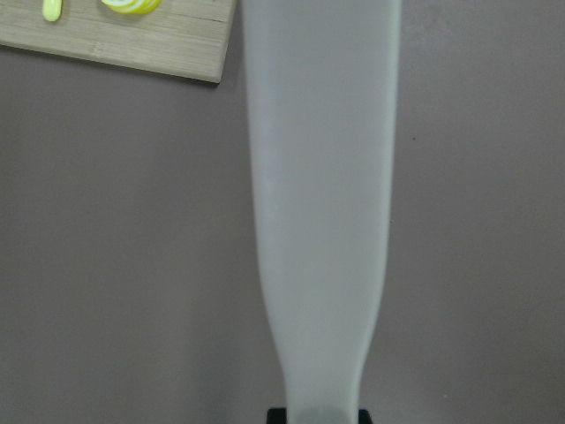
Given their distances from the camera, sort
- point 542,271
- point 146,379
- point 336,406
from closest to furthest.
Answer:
point 336,406 → point 542,271 → point 146,379

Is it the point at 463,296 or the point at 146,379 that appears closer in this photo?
the point at 463,296

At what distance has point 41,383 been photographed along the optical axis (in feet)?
1.60

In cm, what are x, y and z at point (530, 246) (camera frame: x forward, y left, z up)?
(44.3, -26.8, -3.8)

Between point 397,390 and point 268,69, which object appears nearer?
point 268,69

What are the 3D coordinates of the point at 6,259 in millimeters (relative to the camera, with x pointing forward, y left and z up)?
(491, 334, -59)

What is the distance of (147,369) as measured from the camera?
0.48m

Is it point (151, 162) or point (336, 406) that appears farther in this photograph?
point (151, 162)

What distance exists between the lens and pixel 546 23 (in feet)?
1.45

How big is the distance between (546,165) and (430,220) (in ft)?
0.45

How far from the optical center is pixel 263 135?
14.2 centimetres

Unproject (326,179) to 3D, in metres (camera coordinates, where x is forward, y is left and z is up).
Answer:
(0.136, -0.014, 0.010)

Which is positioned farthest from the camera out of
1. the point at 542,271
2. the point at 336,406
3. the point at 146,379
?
the point at 146,379

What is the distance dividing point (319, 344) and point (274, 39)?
103mm

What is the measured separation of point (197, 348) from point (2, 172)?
316 millimetres

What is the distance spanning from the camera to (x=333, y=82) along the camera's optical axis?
0.13 m

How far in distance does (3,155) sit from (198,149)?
24.1 centimetres

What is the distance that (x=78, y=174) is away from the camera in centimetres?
48.3

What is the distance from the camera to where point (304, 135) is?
0.14m

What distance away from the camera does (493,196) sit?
0.45 m

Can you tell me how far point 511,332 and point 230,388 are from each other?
1.044ft

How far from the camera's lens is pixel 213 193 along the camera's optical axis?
0.47 m

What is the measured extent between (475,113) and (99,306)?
0.48 metres
